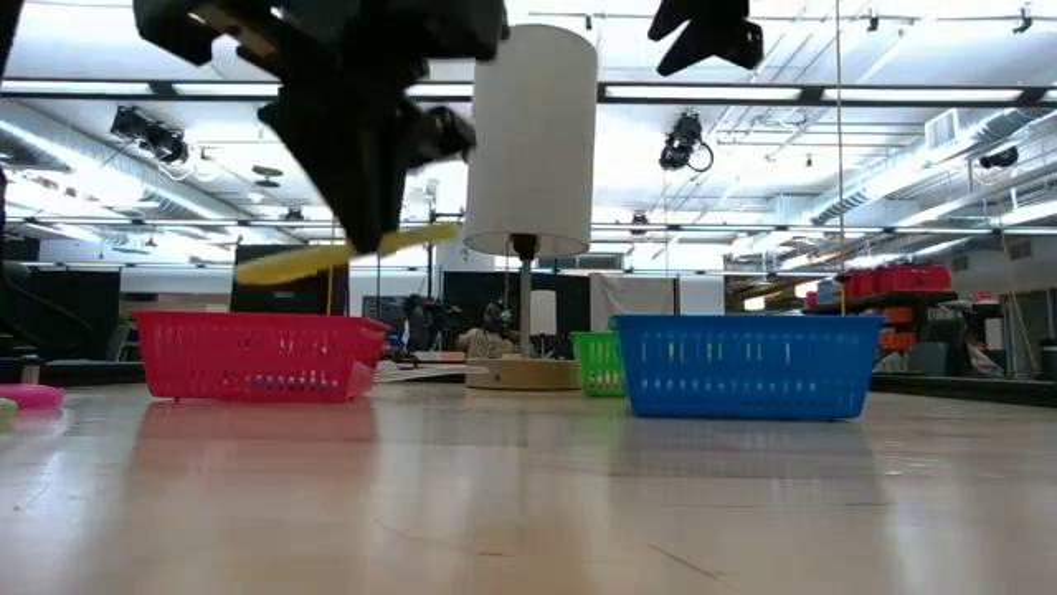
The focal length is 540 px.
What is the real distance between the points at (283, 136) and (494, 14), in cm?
11.7
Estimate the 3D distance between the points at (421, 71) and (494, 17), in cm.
5.2
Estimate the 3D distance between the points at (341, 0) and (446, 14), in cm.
4.9
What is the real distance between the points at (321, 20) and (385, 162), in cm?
6.9
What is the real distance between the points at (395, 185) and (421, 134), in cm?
3.5
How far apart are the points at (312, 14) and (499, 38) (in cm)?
10.3
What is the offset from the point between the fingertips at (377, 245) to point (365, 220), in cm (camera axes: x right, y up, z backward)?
-0.3, 1.1, 0.8
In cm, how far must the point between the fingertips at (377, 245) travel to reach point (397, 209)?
2.2
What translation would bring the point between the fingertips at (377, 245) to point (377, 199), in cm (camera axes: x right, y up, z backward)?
0.2, 2.1, 0.6
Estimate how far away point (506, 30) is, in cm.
27.8
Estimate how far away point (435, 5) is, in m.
0.232
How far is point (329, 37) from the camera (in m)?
0.235
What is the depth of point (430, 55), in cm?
28.4
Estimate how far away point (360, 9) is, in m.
0.242
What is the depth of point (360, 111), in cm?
24.6
